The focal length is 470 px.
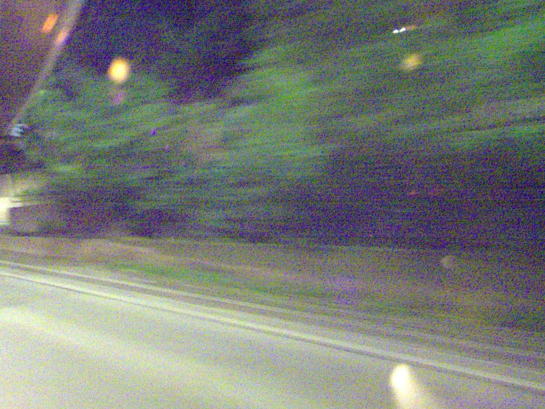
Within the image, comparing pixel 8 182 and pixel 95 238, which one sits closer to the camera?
pixel 95 238

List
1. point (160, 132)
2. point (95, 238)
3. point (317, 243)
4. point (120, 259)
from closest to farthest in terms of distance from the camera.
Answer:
point (317, 243)
point (160, 132)
point (120, 259)
point (95, 238)

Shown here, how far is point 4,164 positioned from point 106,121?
98.2 ft

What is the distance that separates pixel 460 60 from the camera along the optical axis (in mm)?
4391

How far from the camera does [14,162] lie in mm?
33961

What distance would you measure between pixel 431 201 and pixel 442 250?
71 centimetres

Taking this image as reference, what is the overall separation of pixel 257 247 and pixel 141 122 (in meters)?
3.89

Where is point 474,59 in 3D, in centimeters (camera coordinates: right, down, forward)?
(177, -125, 438)

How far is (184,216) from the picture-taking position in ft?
34.5

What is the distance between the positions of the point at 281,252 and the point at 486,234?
8.67 ft

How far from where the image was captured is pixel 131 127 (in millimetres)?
9575

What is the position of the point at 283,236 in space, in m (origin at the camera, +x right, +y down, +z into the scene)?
(0.17, 0.53, 8.03)

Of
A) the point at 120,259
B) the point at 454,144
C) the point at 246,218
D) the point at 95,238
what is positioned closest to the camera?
the point at 454,144

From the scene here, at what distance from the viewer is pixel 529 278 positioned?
521 centimetres

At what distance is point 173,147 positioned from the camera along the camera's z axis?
7886 mm

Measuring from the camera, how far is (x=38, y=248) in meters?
11.1

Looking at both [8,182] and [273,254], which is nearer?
[273,254]

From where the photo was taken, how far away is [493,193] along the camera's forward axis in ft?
18.0

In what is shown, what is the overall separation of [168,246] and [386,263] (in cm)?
399

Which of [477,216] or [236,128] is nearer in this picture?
[477,216]

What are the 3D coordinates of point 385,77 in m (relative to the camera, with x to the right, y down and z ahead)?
(1.11, -1.23, 4.79)

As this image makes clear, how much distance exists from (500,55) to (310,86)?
2.16 m

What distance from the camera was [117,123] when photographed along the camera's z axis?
8.48 meters
